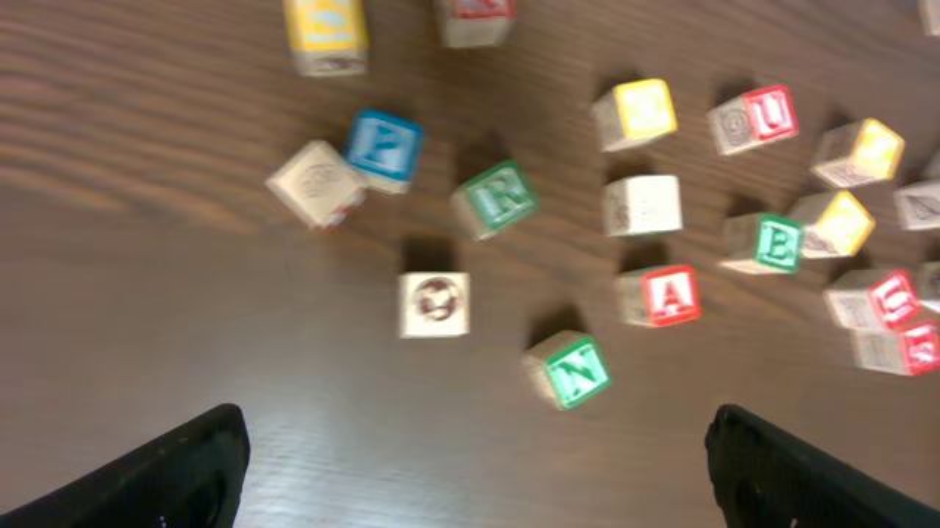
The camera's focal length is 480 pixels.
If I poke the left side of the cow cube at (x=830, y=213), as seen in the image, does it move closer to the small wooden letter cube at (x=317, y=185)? no
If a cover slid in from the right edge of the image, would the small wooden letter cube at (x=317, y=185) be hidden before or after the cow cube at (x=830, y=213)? after
